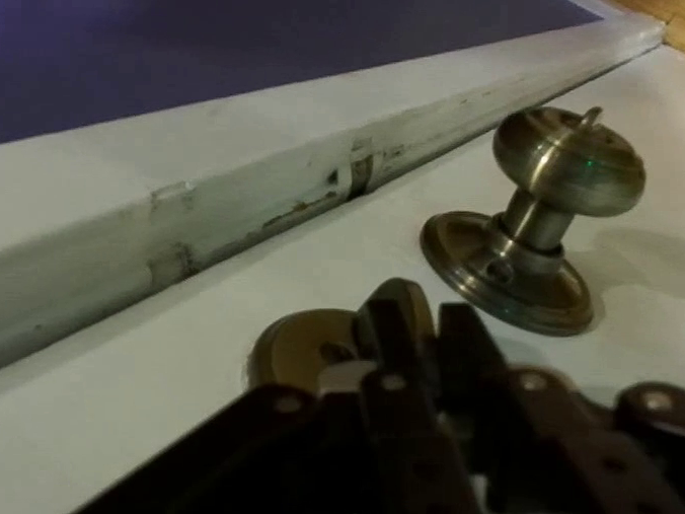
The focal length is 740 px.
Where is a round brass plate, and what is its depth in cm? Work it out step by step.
Position in the image: (539, 304)
Edge pixels: (424, 228), (590, 323)
Span in pixels = √((590 - 424)² + (323 - 228)²) = 191 px
Physical span ≈ 6.6 cm
Distance from the camera = focal length · physical span / span in pixels = 740 · 6.6 / 191 = 25.6 cm
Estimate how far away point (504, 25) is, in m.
0.673
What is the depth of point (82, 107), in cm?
26.8
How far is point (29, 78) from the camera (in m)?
0.273
